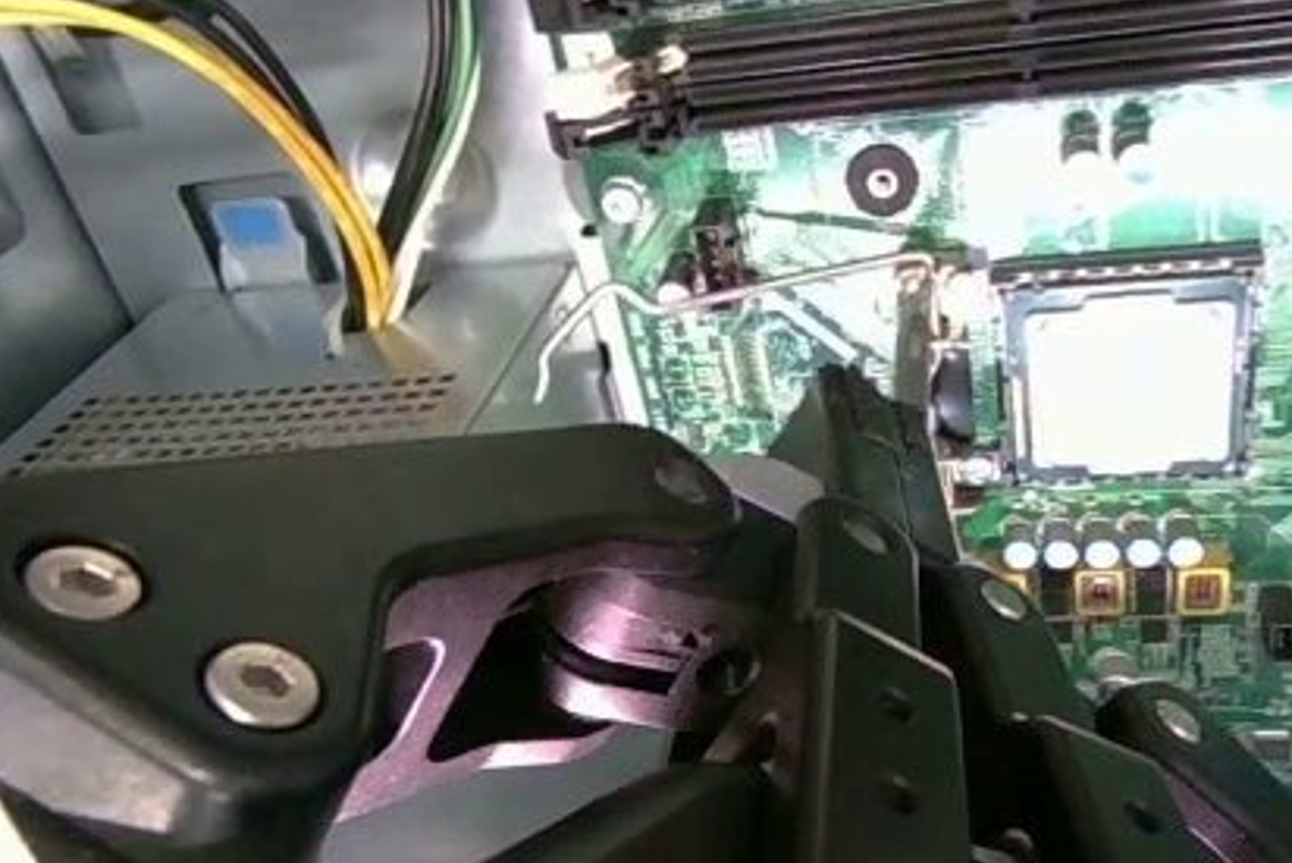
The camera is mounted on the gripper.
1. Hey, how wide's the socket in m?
0.040
